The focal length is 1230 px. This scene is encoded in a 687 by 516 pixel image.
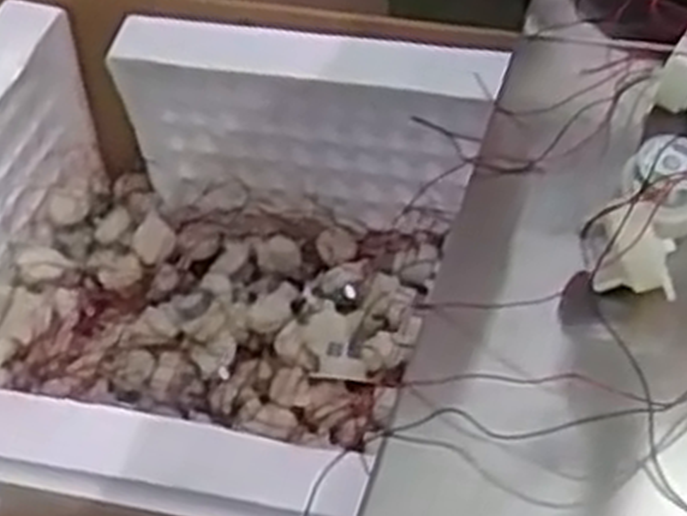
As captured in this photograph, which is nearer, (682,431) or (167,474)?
(682,431)

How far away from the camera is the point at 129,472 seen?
2.006 ft

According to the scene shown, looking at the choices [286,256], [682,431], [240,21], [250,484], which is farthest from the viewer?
[286,256]

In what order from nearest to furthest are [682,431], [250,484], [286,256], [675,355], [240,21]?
[682,431]
[675,355]
[250,484]
[240,21]
[286,256]

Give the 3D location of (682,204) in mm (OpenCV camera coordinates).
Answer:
(116, -18, 411)

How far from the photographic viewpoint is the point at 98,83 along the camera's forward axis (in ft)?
2.97

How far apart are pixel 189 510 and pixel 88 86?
418mm

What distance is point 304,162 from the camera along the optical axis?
0.89 meters

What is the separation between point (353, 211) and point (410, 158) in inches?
2.58

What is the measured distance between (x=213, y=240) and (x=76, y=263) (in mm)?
100

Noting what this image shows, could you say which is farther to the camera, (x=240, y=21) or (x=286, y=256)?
(x=286, y=256)

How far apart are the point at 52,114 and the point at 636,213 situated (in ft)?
2.04

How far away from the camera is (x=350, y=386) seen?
81.6 centimetres

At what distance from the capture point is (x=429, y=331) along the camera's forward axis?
42.6 cm

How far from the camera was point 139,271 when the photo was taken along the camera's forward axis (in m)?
0.91

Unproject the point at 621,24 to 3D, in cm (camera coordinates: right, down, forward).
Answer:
(11.4, -9.6, 49.5)

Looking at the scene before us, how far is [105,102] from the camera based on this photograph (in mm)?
916

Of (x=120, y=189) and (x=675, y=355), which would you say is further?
(x=120, y=189)

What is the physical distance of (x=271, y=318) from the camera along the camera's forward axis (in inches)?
34.48

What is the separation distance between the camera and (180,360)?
0.85 meters

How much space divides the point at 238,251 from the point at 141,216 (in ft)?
0.26

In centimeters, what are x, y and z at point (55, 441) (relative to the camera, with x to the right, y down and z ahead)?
(-14.0, 8.9, 62.5)

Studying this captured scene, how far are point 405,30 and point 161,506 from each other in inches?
13.63
